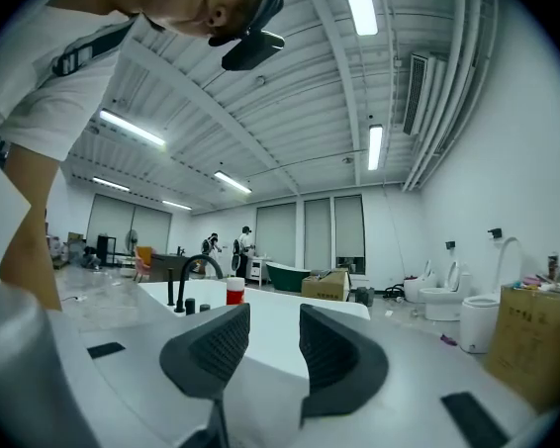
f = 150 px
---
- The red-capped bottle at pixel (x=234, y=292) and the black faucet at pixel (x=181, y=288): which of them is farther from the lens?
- the black faucet
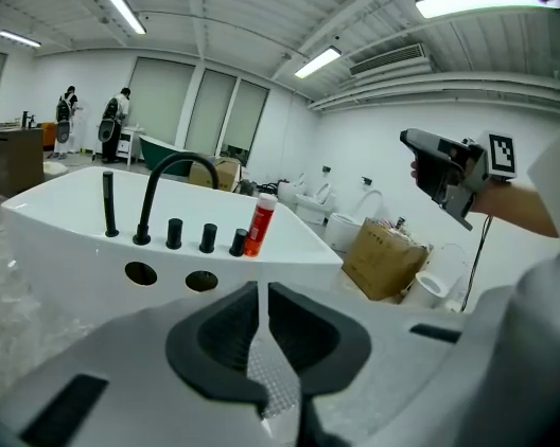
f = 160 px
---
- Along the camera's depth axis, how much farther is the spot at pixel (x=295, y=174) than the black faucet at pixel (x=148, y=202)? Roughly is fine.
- 4.2m
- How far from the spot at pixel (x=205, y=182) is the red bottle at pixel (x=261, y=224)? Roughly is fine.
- 2.4m
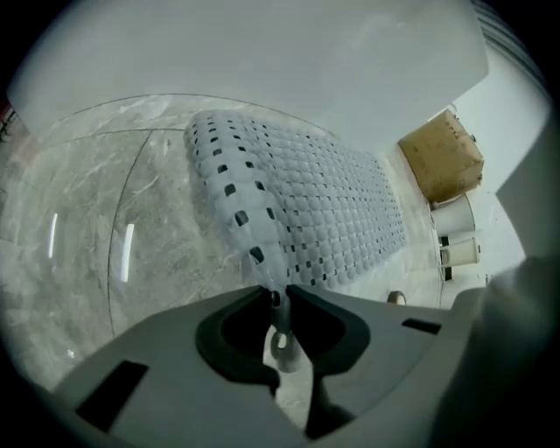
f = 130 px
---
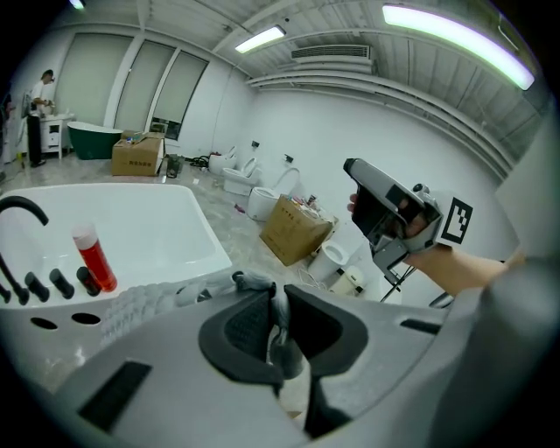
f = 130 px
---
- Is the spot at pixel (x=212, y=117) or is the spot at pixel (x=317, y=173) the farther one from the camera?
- the spot at pixel (x=212, y=117)
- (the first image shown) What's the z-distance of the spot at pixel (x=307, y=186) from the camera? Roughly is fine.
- 4.4m
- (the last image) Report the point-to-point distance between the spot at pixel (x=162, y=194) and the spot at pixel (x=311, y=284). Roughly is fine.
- 1.7m
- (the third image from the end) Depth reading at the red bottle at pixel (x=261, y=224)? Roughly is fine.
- 0.5m
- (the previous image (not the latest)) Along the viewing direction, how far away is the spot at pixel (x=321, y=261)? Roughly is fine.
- 0.2m
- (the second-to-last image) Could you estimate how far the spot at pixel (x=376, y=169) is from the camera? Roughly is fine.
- 0.4m
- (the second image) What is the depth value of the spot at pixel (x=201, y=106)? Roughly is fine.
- 3.0m
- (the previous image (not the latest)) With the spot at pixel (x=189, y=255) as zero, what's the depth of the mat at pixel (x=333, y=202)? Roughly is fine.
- 0.1m
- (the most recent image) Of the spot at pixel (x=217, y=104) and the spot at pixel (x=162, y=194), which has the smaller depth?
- the spot at pixel (x=162, y=194)
